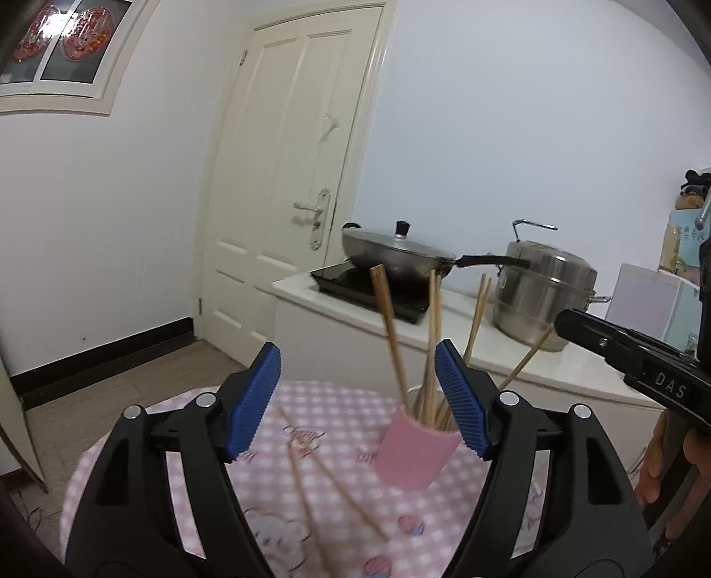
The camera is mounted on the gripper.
[request] depth of pixel (216, 79)
Report lengths in inches. Round it.
[reply] 45 inches
[request] What's the front-to-back distance from pixel (477, 360) to pixel (212, 339), relative to the camera? Report lengths in inches. Round it.
[reply] 41 inches
[request] I want to know how far pixel (213, 258) is from the camera. Report lengths in inches. Round it.
[reply] 55 inches
